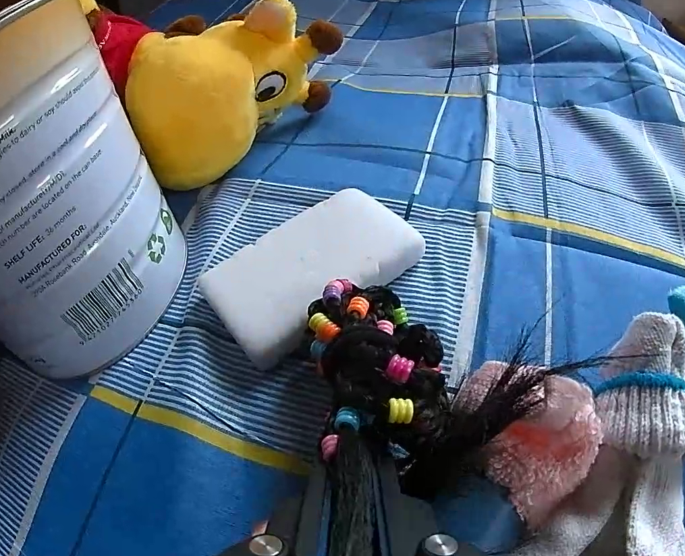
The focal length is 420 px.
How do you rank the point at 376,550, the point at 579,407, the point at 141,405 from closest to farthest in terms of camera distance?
the point at 376,550
the point at 579,407
the point at 141,405

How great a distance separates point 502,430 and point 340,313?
7.0 centimetres

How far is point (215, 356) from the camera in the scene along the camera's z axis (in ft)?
0.58

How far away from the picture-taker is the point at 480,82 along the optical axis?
334mm

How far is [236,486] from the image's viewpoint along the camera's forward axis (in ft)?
0.46

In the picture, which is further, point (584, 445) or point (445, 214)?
point (445, 214)

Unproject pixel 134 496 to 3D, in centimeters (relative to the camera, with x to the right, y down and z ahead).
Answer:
(-8.8, 8.6, 13.8)

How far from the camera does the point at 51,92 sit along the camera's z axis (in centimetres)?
11.2

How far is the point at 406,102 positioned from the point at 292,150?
4.30 inches

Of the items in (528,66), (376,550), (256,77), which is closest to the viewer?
(376,550)

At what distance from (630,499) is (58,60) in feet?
0.79

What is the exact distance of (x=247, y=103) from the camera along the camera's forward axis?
22.6 cm

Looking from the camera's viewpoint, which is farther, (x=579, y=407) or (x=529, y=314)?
(x=529, y=314)

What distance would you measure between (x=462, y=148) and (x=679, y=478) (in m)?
0.23

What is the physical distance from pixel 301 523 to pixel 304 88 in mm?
279

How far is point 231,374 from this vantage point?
0.564 ft

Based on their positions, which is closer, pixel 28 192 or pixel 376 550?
pixel 376 550

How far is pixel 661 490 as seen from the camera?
0.09 m

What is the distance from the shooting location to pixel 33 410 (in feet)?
0.56

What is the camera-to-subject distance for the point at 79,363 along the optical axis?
0.17 metres

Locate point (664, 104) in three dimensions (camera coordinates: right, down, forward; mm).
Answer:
(270, -167, 255)

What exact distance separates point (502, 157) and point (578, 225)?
70mm

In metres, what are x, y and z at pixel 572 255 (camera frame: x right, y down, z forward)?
(0.120, -0.016, 0.196)
